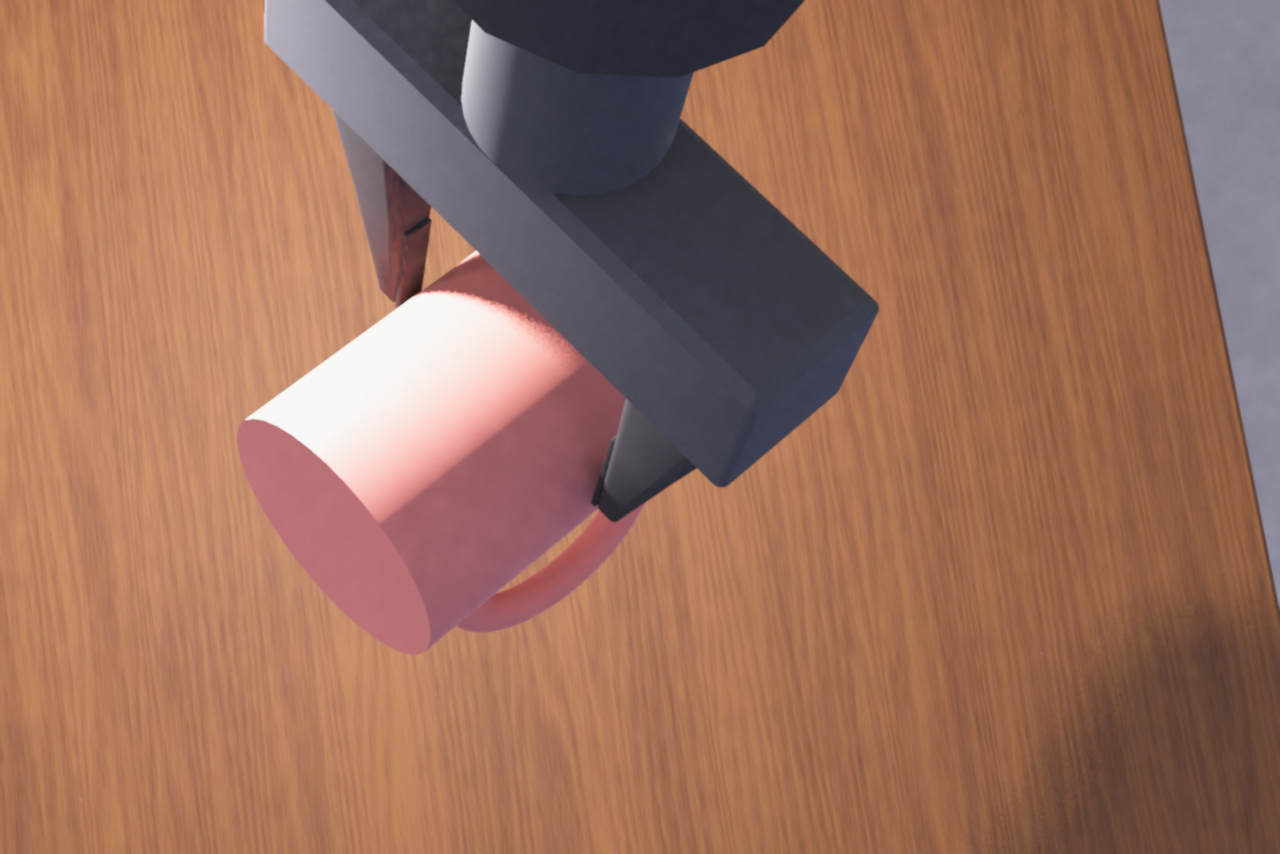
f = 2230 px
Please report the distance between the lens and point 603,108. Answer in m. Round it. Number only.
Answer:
0.41
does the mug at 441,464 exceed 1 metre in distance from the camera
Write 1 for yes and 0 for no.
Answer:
0
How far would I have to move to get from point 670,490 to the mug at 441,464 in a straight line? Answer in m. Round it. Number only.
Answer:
0.32
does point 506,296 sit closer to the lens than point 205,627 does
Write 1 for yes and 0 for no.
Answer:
1
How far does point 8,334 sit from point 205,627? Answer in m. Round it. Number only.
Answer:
0.13
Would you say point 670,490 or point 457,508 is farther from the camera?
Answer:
point 670,490
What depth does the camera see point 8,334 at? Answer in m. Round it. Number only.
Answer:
0.83
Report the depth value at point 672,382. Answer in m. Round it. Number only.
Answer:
0.44
